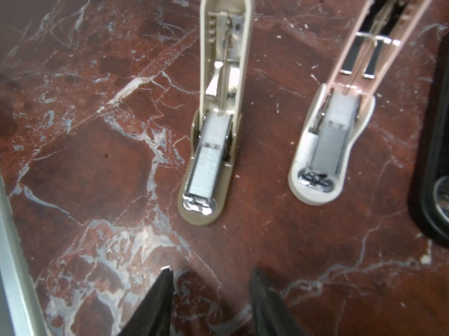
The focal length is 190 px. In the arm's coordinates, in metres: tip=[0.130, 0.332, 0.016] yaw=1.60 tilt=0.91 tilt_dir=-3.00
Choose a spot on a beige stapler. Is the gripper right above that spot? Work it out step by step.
Beige stapler: pixel (226, 16)
Going straight down, the gripper lands at: (209, 276)
Offset right in the image ≈ 0.017 m
Offset up in the image ≈ 0.096 m
Image right, in the arm's axes = (cos(yaw), sin(yaw)) = (cos(1.60), sin(1.60)) = (-0.029, 1.000)
Image up, in the arm's axes = (-sin(yaw), cos(yaw)) = (-1.000, -0.029)
Move = offset right · image right + offset up · image up = 0.017 · (-0.029, 1.000) + 0.096 · (-1.000, -0.029) = (-0.096, 0.014) m
New position = tip + move = (0.130, 0.332) + (-0.096, 0.014) = (0.034, 0.346) m
Distance to move = √((-0.096)² + 0.014²) = 0.097 m
Lined up (within 0.02 m)? 0.097 ≥ 0.02, so no
